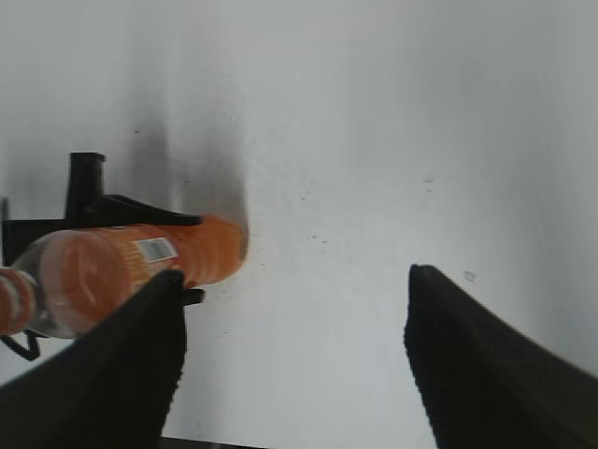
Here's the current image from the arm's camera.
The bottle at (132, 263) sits 10.2 inches from the camera.
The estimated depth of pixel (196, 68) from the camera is 16.7 inches.
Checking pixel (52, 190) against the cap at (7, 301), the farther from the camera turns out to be pixel (52, 190).
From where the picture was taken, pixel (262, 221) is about 16.4 inches away.
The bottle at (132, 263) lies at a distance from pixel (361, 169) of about 8.2 inches.
